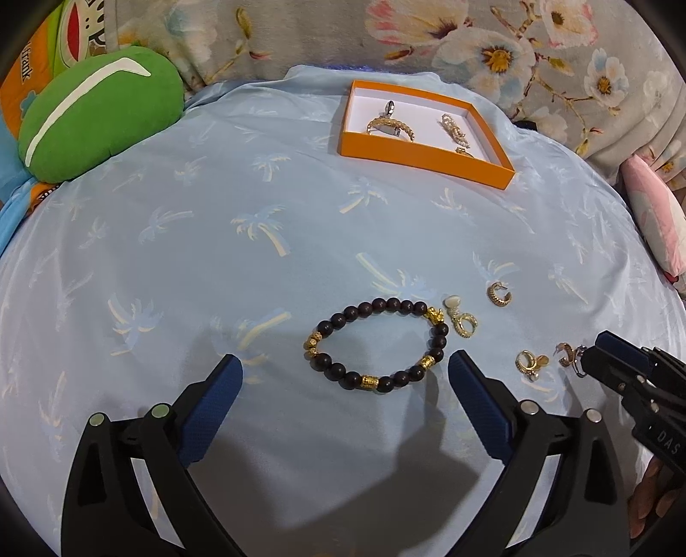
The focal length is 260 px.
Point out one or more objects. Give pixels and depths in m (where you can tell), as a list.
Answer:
- blue cloth [214,257]: 0.157 m
- green cushion [94,115]
- dark bead bracelet [377,345]
- pink cushion [656,214]
- orange box [422,160]: 0.256 m

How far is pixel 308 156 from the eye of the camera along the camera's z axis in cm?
25.2

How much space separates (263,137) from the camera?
26.9cm

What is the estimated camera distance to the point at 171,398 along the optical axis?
0.323 feet

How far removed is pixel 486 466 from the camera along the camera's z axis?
0.297ft

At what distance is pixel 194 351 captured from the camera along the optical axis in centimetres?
11.6

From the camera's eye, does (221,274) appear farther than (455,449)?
Yes

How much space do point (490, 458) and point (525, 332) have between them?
0.286 feet

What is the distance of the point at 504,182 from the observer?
0.26 metres

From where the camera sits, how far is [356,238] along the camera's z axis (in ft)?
0.59

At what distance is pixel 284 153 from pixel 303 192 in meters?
0.08

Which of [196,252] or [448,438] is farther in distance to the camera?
[196,252]

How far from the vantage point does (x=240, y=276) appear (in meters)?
0.15

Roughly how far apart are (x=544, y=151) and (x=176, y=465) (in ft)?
1.95

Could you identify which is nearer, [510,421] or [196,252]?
[510,421]

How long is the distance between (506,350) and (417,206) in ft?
0.45

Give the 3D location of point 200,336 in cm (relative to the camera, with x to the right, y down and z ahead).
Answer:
(-7.5, 3.0, 12.2)

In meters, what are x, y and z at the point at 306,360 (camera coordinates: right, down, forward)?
(-0.018, 0.040, 0.122)
